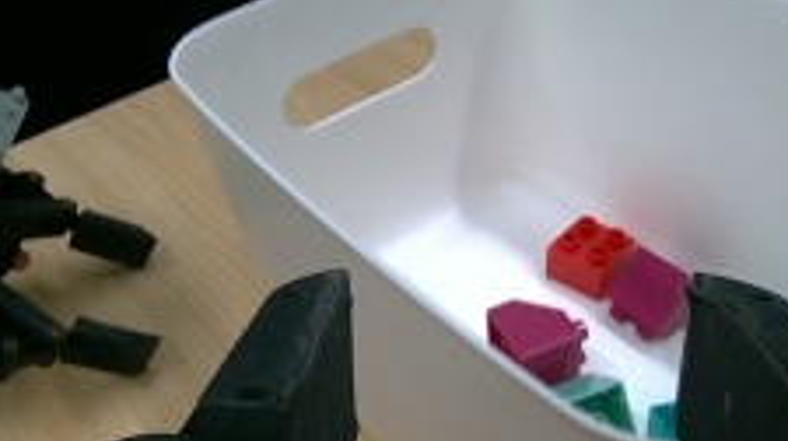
- gripper opening for the red block located at (590, 246) (m): 0.032
